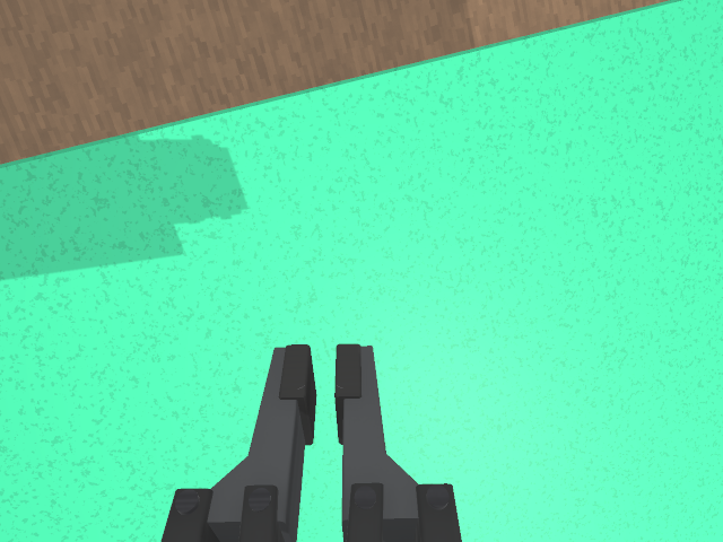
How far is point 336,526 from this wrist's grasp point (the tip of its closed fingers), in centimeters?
16.8

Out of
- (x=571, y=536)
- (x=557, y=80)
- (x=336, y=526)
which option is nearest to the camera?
(x=557, y=80)

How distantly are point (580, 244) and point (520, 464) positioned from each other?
138mm

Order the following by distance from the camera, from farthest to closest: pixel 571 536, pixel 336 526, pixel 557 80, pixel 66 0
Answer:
pixel 66 0
pixel 571 536
pixel 336 526
pixel 557 80

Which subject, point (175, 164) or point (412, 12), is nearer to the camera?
point (175, 164)

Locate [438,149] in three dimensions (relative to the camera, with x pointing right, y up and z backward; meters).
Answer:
(0.040, 0.063, -0.226)

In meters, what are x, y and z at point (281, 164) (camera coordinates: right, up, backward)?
(-0.039, 0.052, -0.213)

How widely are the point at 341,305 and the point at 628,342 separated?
0.590 feet

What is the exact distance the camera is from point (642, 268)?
0.260 metres

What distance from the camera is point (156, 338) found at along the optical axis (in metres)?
0.216

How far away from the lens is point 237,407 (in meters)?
0.229

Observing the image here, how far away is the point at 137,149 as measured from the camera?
20.0 cm

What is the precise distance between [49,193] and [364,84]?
154mm

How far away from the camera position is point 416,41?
84.2 cm

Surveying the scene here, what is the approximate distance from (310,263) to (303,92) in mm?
83

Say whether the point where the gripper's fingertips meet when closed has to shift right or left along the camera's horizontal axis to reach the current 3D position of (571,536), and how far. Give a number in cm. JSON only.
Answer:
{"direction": "right", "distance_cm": 14.7}

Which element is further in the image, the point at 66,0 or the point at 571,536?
the point at 66,0

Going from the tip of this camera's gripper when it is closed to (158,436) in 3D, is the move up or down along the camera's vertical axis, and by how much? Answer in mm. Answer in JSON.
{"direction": "down", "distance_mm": 55}

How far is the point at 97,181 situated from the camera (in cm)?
19.9

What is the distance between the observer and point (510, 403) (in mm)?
259

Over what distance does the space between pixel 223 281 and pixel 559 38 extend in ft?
0.702

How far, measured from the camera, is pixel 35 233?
19.8 centimetres

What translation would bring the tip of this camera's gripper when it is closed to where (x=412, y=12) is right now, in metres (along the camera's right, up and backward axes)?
(0.109, 0.522, -0.701)

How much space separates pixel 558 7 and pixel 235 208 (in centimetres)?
95.6

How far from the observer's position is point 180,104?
0.786m

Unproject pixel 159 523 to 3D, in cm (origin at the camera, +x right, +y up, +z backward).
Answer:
(-10.7, -13.4, -23.2)

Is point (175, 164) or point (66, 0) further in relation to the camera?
point (66, 0)
